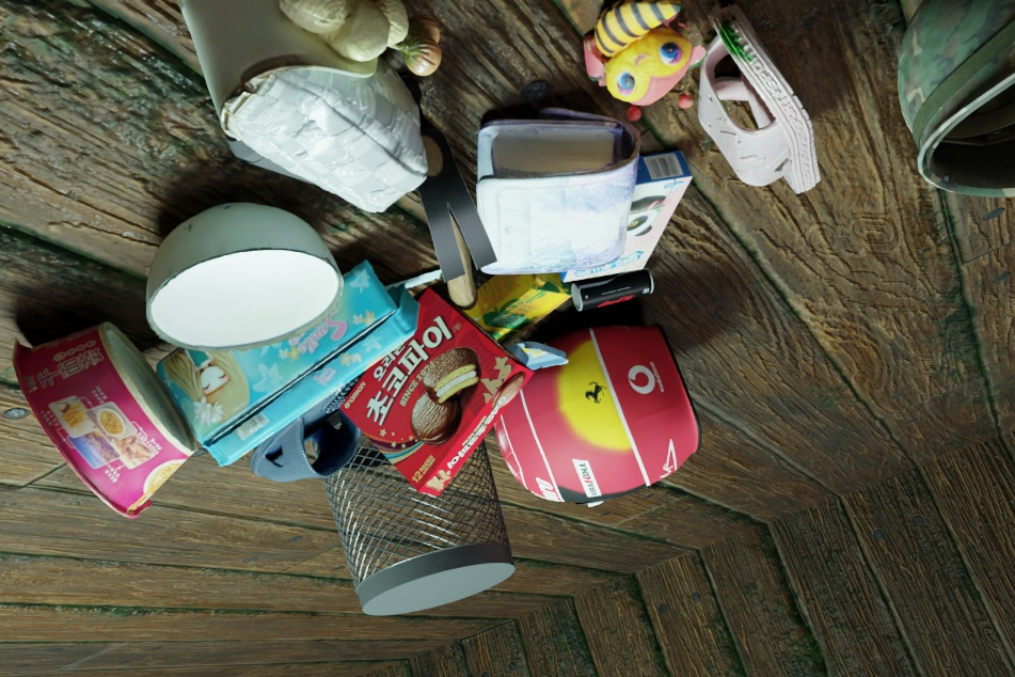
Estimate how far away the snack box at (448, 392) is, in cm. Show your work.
Endpoints: (484, 330), (387, 461)
True span: about 15.8 cm
Apparent span = sqrt((484 - 387)^2 + (461 - 330)^2) = 163 px
Focal length: about 980 px
Distance = focal length * true span / apparent span = 980 * 15.8 / 163 = 95.0 cm
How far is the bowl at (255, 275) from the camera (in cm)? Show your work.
Endpoints: (147, 280), (342, 282)
True span: about 15.5 cm
Apparent span = sqrt((342 - 147)^2 + (282 - 280)^2) = 195 px
Distance = focal length * true span / apparent span = 980 * 15.5 / 195 = 77.9 cm
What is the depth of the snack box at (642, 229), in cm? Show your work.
Endpoints: (680, 150), (598, 277)
True span: about 14.1 cm
Apparent span = sqrt((680 - 598)^2 + (277 - 150)^2) = 151 px
Distance = focal length * true span / apparent span = 980 * 14.1 / 151 = 91.5 cm
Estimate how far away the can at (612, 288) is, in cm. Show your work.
Endpoints: (571, 297), (653, 281)
True span: about 8.8 cm
Apparent span = sqrt((653 - 571)^2 + (297 - 281)^2) = 84 px
Distance = focal length * true span / apparent span = 980 * 8.8 / 84 = 102.7 cm
